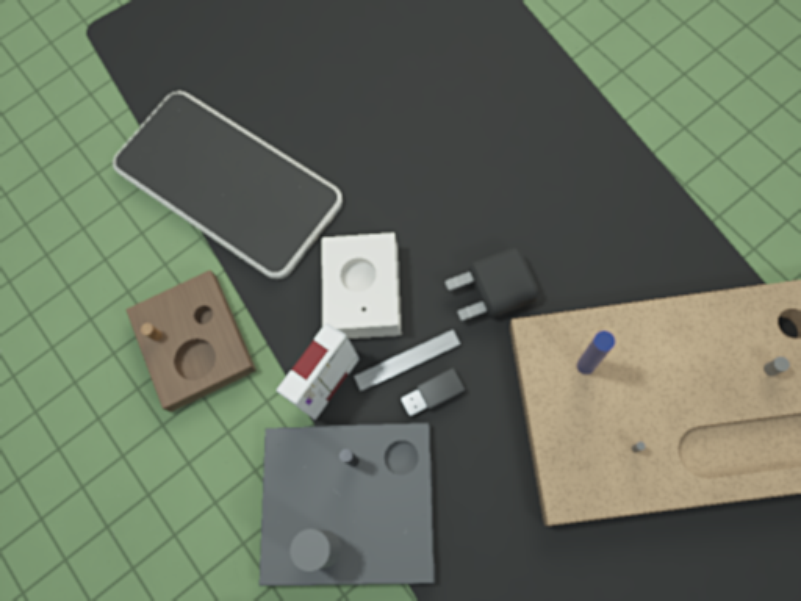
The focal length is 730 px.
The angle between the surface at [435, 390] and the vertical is 90°.
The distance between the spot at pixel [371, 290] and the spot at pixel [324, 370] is 3 in.
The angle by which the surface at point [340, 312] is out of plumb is 90°.
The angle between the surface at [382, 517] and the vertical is 90°.
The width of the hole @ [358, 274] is 1 in.
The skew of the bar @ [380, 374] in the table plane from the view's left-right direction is 25°.
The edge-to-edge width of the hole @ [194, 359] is 1 in.
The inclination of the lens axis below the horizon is 72°.
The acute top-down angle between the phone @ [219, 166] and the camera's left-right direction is 36°.
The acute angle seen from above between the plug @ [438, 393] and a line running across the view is 27°.
